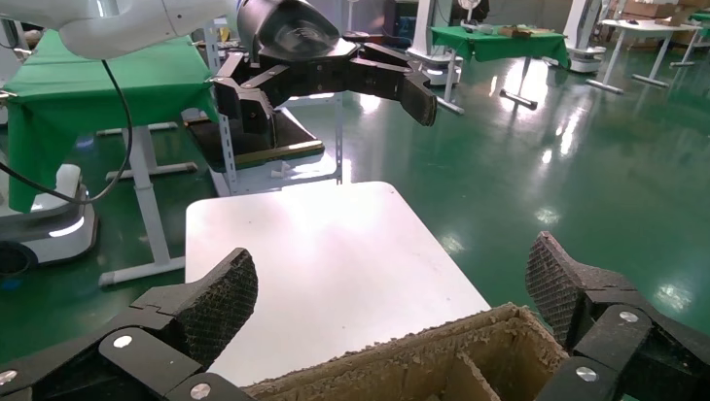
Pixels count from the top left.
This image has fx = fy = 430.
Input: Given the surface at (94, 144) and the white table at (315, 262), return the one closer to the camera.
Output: the white table at (315, 262)
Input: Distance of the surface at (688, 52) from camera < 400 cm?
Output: nope
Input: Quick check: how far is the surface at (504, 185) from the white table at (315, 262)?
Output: about 203.0 cm
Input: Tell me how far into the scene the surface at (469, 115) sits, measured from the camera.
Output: about 372.4 cm
